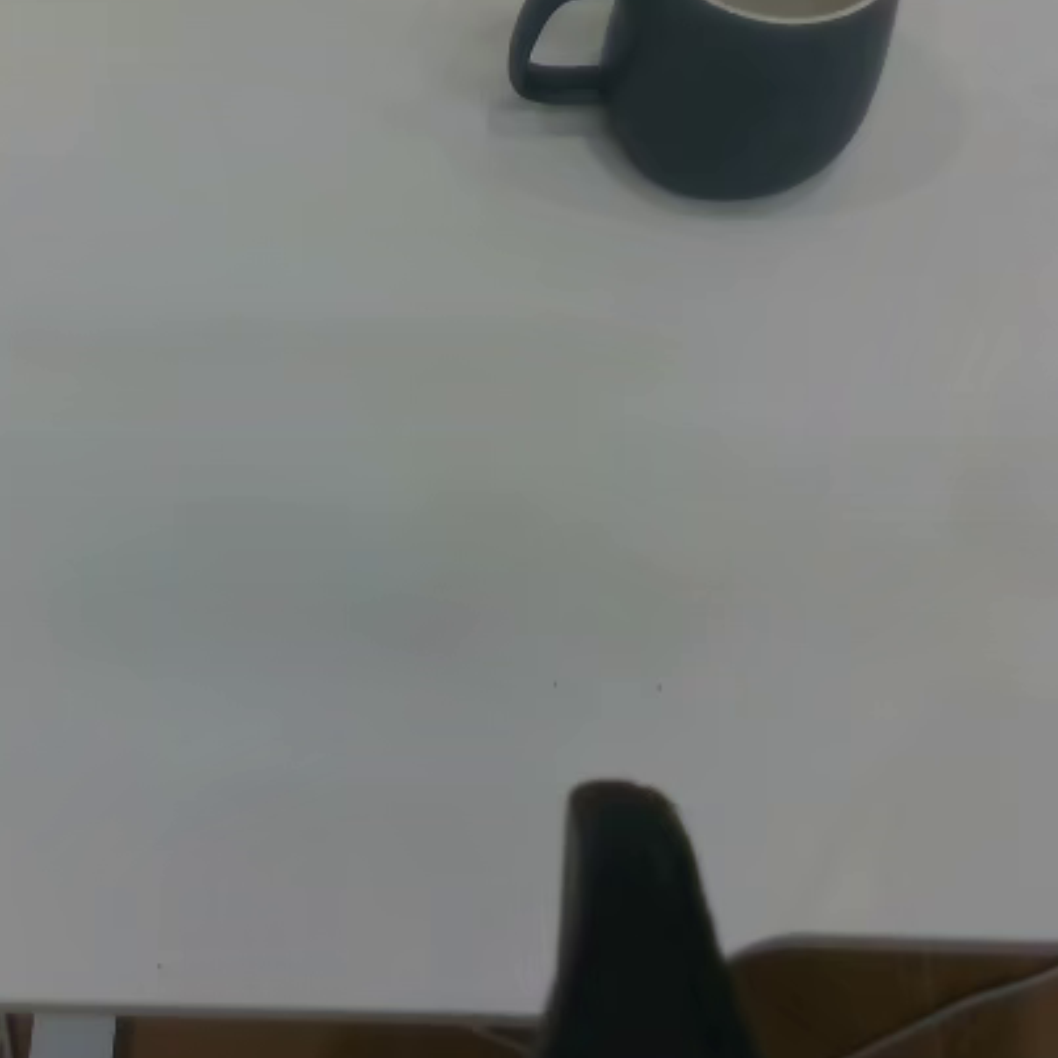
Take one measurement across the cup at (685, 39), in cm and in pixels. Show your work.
Actual size: about 12.5 cm
Edge pixels: (513, 39), (888, 39)
Apparent size = 888 - 513 = 375 px
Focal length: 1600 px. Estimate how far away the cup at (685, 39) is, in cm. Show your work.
Depth = focal length * actual size / apparent size = 1600 * 12.5 / 375 = 53.3 cm
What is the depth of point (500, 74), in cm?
60.0
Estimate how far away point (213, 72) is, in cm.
59.9
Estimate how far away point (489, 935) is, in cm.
46.2
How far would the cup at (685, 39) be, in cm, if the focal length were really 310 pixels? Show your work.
Depth = focal length * actual size / apparent size = 310 * 12.5 / 375 = 10.3 cm
